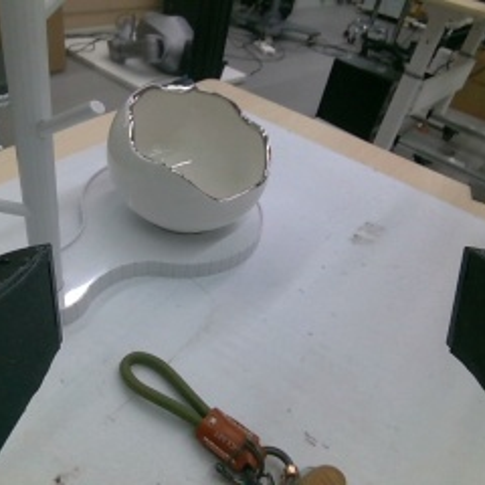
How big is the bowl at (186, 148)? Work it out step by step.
Actual size ≈ 13.4 cm
Edge pixels: (108, 158), (267, 158)
Size in pixels = 267 − 108 = 159 px
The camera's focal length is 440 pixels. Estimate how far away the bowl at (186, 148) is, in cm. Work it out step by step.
Depth = focal length × actual size ÷ size in pixels = 440 × 13.4 ÷ 159 = 37.1 cm
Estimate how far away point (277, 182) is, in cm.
49.3
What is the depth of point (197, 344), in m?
0.307
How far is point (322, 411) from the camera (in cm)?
28.3
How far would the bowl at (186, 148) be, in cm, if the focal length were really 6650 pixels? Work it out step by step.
Depth = focal length × actual size ÷ size in pixels = 6650 × 13.4 ÷ 159 = 560.4 cm
